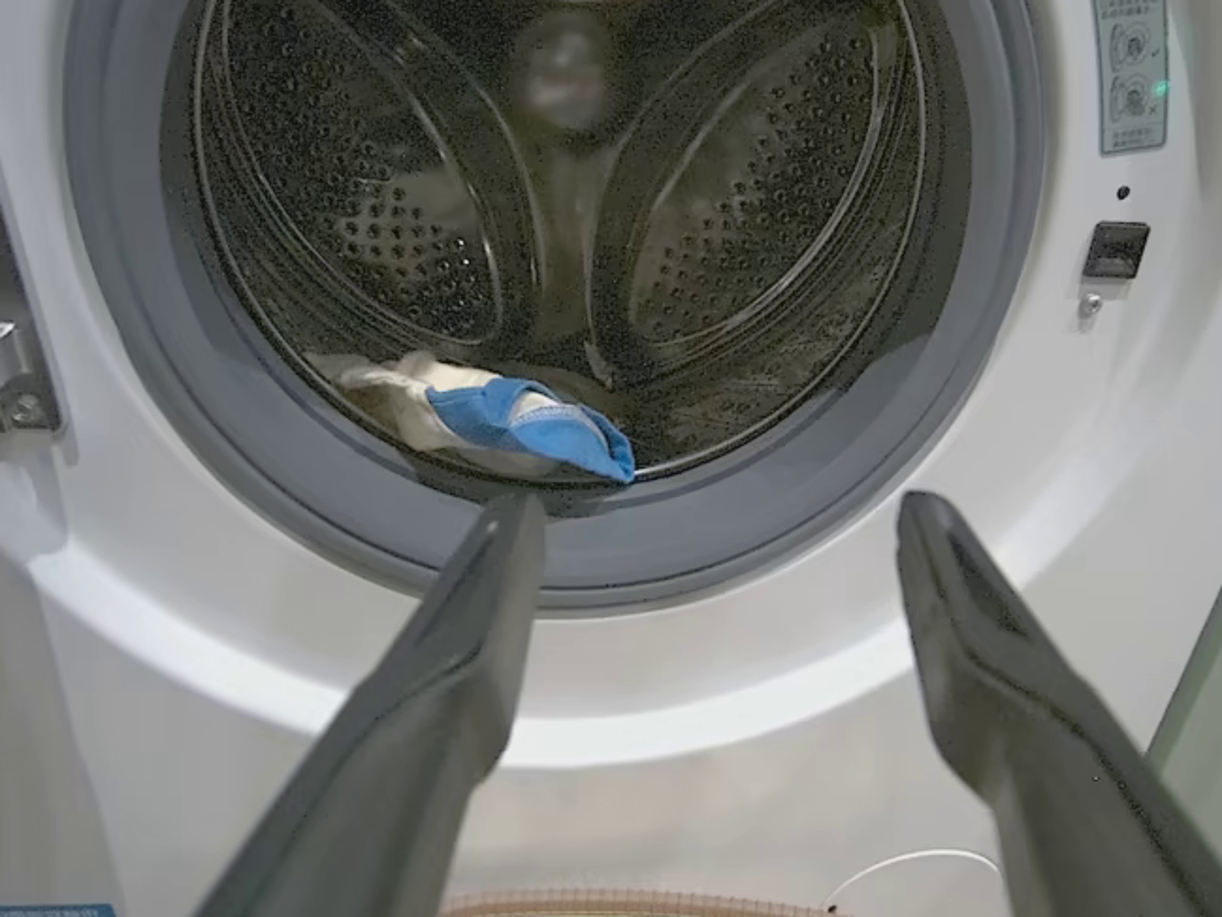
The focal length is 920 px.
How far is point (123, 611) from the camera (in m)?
0.352
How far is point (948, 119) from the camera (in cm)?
32.0
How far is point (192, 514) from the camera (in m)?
0.345
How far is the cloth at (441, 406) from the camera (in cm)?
40.7
